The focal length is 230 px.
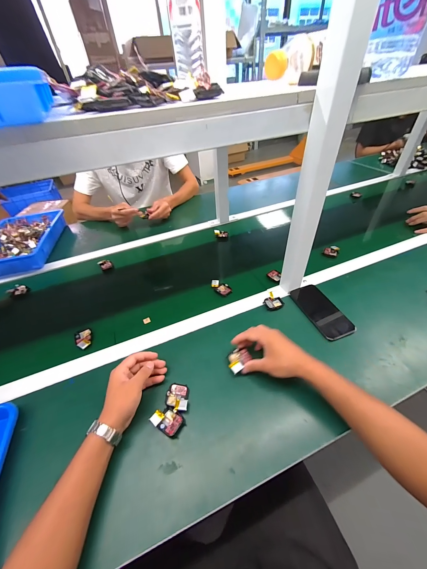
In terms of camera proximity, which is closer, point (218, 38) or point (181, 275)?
point (218, 38)

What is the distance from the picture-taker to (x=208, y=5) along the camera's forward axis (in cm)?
52.2

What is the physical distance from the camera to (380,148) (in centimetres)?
134.4

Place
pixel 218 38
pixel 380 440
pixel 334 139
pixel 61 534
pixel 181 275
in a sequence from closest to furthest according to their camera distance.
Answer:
pixel 61 534, pixel 380 440, pixel 334 139, pixel 218 38, pixel 181 275

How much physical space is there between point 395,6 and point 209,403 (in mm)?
684

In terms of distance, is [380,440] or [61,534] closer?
[61,534]

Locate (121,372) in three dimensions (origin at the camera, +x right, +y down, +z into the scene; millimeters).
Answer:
(-162, 155, 399)

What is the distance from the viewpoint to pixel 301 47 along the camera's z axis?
1.410 feet

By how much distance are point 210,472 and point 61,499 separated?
200 millimetres

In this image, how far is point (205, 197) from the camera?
3.465 feet

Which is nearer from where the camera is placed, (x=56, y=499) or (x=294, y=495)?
(x=56, y=499)

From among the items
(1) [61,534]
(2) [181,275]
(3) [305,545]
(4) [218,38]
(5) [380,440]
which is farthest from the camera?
(2) [181,275]

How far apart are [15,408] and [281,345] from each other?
0.49m

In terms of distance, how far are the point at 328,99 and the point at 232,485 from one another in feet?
1.92

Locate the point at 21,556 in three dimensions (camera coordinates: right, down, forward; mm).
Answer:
(-213, 301, 249)

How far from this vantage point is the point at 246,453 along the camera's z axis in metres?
0.36

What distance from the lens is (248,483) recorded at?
0.33 meters

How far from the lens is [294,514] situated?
0.44 m

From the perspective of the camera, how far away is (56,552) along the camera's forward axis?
0.863 feet

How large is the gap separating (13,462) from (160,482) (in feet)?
0.79

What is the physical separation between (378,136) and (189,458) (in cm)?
200.2

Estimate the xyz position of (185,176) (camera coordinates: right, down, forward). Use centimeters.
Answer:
(-13.0, -50.7, 105.8)

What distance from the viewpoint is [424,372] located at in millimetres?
429
